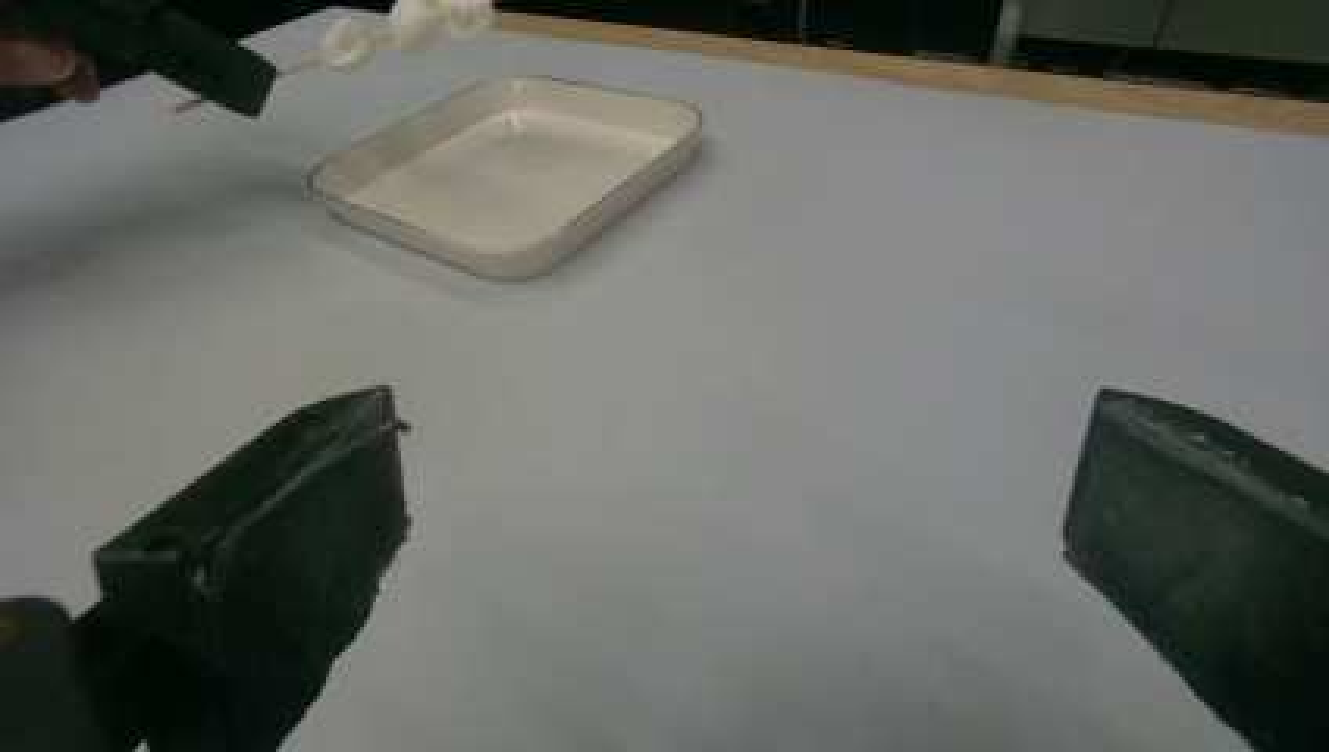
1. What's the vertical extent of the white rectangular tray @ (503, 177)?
19 millimeters.
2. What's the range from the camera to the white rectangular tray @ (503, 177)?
341 millimeters.
